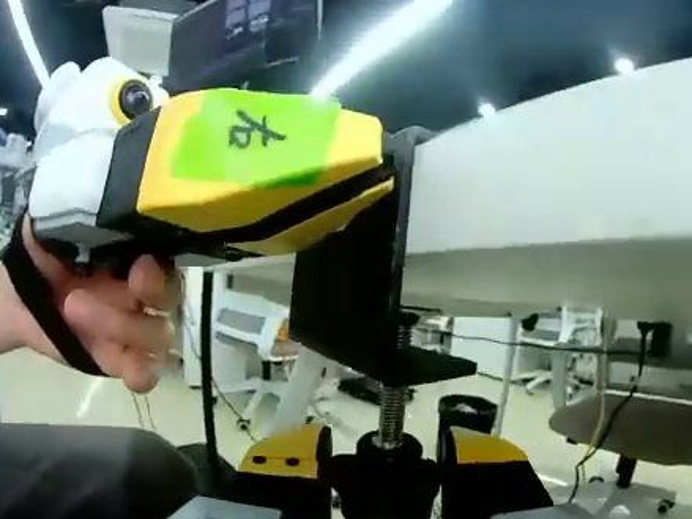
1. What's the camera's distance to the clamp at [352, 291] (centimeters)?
Somewhere near 7.7 centimeters.
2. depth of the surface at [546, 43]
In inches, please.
Close to 79.1 inches.
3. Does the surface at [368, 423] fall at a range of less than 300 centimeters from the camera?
yes
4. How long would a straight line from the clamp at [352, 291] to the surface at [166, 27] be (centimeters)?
Around 293.4 centimeters, point to point.
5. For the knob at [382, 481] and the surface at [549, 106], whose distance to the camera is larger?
Farther: the knob at [382, 481]
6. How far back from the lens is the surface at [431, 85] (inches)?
I'd estimate 121.2 inches.
